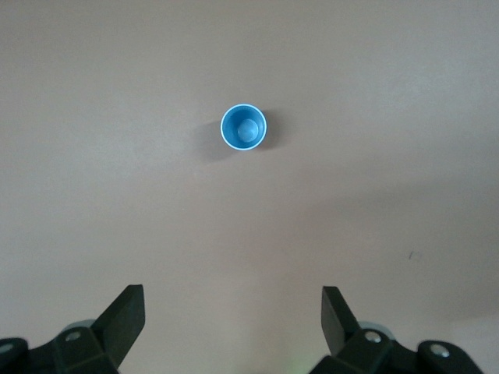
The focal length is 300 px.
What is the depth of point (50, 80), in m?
0.611
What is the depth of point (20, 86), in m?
0.614
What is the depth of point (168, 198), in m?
0.642
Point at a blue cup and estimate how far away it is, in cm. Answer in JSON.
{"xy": [243, 126], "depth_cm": 58.6}
